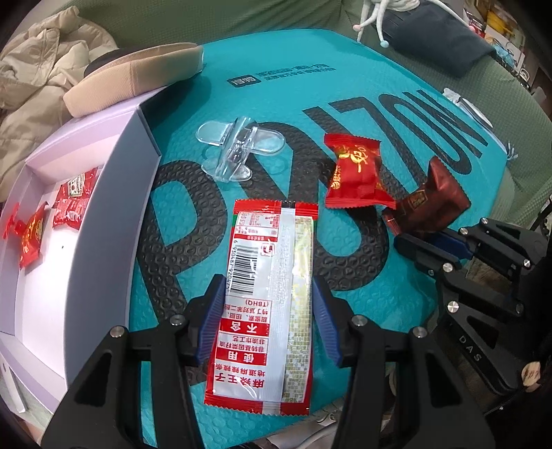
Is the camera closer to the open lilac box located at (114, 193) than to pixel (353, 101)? Yep.
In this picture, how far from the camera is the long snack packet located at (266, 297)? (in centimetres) 11.3 cm.
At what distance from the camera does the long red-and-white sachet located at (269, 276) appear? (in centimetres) 11.9 cm.
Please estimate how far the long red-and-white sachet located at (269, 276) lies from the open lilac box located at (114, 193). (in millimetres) 112 mm.
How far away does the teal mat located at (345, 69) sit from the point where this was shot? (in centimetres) 28.6 cm.
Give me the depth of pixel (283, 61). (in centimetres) 29.1 cm.
